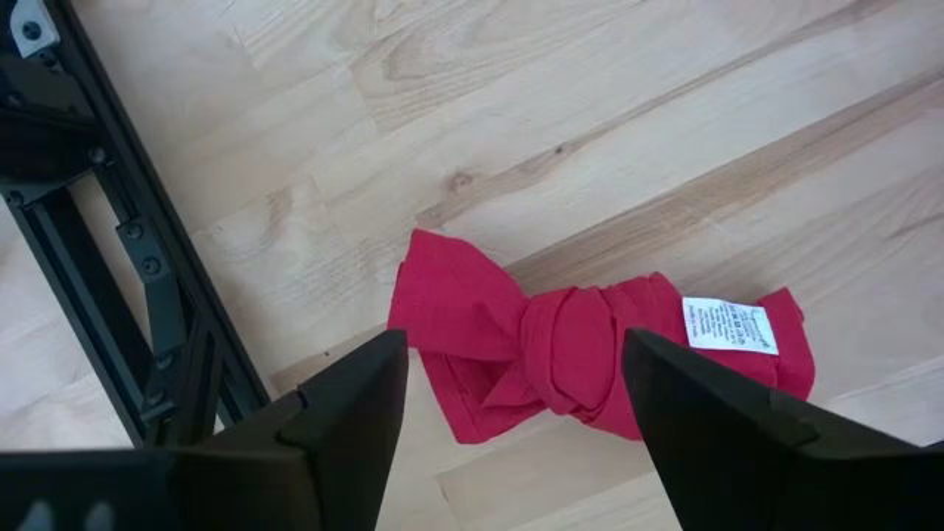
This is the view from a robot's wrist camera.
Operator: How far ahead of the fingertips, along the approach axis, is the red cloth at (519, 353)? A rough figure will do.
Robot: roughly 4in
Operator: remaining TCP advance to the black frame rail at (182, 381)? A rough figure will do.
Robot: roughly 4in
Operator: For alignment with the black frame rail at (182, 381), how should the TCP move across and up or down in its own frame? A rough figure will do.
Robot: left: 6in and down: 3in
